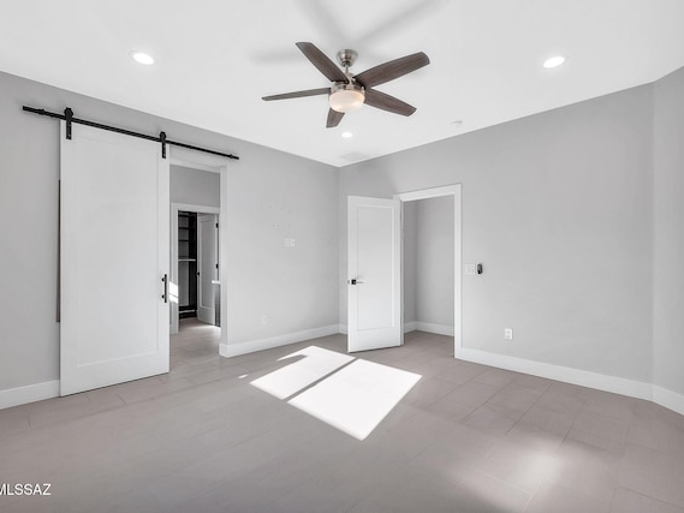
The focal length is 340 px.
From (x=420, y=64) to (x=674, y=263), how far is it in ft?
8.96

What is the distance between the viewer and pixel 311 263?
538 cm

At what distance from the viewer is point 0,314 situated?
2.74 m

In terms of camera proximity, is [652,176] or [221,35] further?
[652,176]

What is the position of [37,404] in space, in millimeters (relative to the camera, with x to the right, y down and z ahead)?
(-2609, 1265, 2851)

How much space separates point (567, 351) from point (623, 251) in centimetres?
110

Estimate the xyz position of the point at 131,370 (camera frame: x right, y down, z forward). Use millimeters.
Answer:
(-2155, 1165, 3434)

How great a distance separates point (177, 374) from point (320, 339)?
2.20 m

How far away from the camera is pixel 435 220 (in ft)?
19.6

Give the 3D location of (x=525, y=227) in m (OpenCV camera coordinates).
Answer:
(2.01, -0.32, 3.85)

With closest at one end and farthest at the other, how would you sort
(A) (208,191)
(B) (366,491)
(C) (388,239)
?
(B) (366,491) < (C) (388,239) < (A) (208,191)

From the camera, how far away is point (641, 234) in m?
3.18

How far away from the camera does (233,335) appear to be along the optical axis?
14.3 feet

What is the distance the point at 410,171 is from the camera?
4.90 metres

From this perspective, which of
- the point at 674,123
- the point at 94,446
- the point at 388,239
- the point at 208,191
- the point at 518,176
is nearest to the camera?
the point at 94,446

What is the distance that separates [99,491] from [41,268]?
2107mm

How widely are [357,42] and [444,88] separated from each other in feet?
3.54

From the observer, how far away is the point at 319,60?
6.87 feet

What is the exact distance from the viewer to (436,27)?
2.30 metres

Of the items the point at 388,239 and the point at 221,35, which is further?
the point at 388,239

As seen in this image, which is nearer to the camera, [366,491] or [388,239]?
[366,491]

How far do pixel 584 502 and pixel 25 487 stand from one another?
299 cm

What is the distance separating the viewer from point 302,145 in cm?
473
